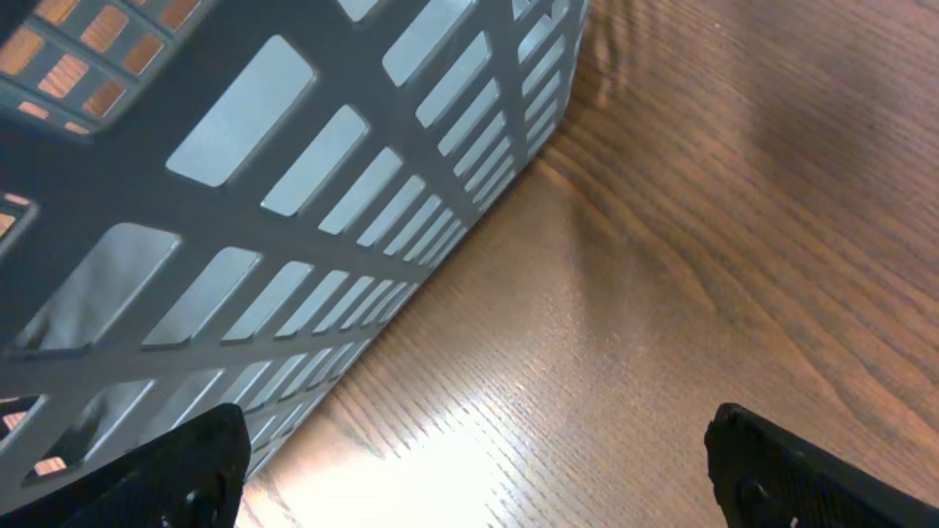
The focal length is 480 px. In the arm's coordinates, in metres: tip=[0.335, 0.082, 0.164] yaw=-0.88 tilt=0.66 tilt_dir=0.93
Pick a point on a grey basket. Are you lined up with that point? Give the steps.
Grey basket: pixel (295, 220)
Where the gripper would land if lowered straight down: (526, 383)
Error right in the picture ≈ -0.036 m
Error up in the picture ≈ 0.043 m
Picture right, in the arm's axes = (cos(yaw), sin(yaw)) = (cos(-0.88), sin(-0.88)) = (0.637, -0.771)
Picture up, in the arm's axes = (-sin(yaw), cos(yaw)) = (0.771, 0.637)
Move = error right × picture right + error up × picture up = -0.036 × (0.637, -0.771) + 0.043 × (0.771, 0.637) = (0.010, 0.055) m
Goal = tip + move = (0.335, 0.082) + (0.010, 0.055) = (0.345, 0.137) m
Distance to move = √(0.010² + 0.055²) = 0.056 m
Lined up (within 0.02 m)? 0.056 ≥ 0.02, so no
